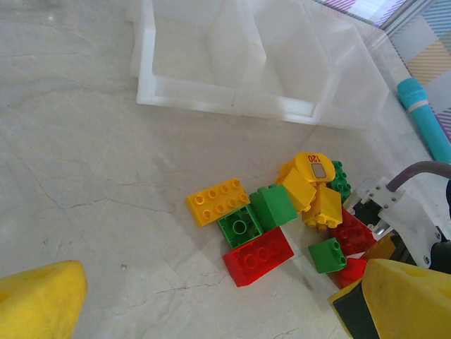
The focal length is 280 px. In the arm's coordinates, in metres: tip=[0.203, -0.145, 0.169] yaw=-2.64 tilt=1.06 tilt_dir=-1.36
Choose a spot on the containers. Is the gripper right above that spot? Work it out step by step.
Containers: at (211, 106)
Spot straight below the gripper: (131, 308)
Offset right in the image ≈ 0.047 m
Offset up in the image ≈ 0.196 m
Image right, in the arm's axes = (cos(yaw), sin(yaw)) = (cos(-2.64), sin(-2.64)) = (-0.877, -0.481)
Image up, in the arm's axes = (-sin(yaw), cos(yaw)) = (0.481, -0.877)
Move = offset right · image right + offset up · image up = 0.047 · (-0.877, -0.481) + 0.196 · (0.481, -0.877) = (0.053, -0.194) m
Target = tip + move = (0.203, -0.145) + (0.053, -0.194) = (0.256, -0.339) m
Distance to move = √(0.053² + (-0.194)²) = 0.201 m
Lined up (within 0.02 m)? 0.201 ≥ 0.02, so no
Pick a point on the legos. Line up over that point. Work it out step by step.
Legos: at (275, 206)
Spot straight below the gripper: (131, 308)
Offset right in the image ≈ 0.119 m
Offset up in the image ≈ 0.093 m
Image right, in the arm's axes = (cos(yaw), sin(yaw)) = (cos(-2.64), sin(-2.64)) = (-0.877, -0.481)
Image up, in the arm's axes = (-sin(yaw), cos(yaw)) = (0.481, -0.877)
Move = offset right · image right + offset up · image up = 0.119 · (-0.877, -0.481) + 0.093 · (0.481, -0.877) = (-0.060, -0.139) m
Target = tip + move = (0.203, -0.145) + (-0.060, -0.139) = (0.143, -0.284) m
Distance to move = √((-0.060)² + (-0.139)²) = 0.151 m
Lined up before the move (within 0.02 m)? 0.151 ≥ 0.02, so no
